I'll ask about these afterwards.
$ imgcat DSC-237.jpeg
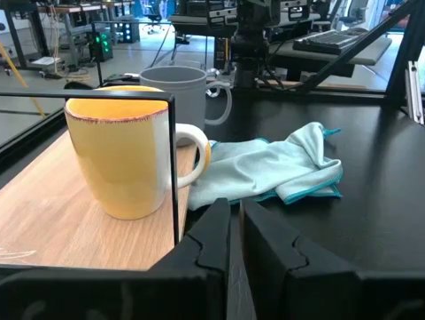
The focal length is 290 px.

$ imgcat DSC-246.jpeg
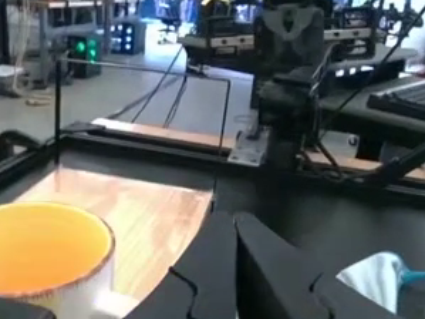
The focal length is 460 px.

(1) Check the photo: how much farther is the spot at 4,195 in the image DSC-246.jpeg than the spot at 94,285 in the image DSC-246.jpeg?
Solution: My estimate is 15.0 inches.
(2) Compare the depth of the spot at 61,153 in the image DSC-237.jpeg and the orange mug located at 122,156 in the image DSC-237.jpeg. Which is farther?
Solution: I'd go with the spot at 61,153 in the image DSC-237.jpeg.
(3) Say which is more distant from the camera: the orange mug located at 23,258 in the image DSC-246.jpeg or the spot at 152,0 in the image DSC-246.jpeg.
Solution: Looks like the spot at 152,0 in the image DSC-246.jpeg.
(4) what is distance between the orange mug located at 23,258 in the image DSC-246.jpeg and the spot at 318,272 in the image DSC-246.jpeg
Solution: They're about 8.4 inches apart.
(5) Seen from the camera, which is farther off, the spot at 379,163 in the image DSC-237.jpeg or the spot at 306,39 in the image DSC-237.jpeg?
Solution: The spot at 306,39 in the image DSC-237.jpeg sits farther back.
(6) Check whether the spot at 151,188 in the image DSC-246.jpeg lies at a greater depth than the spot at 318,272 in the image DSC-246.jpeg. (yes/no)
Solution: Yes
